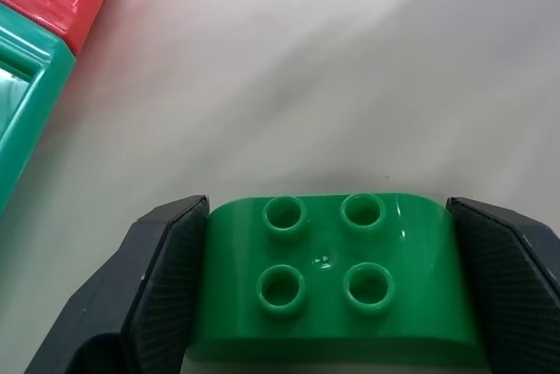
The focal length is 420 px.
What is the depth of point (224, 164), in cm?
12.7
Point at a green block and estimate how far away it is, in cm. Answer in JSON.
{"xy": [349, 279], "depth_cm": 7.5}
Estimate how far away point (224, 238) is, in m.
0.087
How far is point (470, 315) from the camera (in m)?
0.079
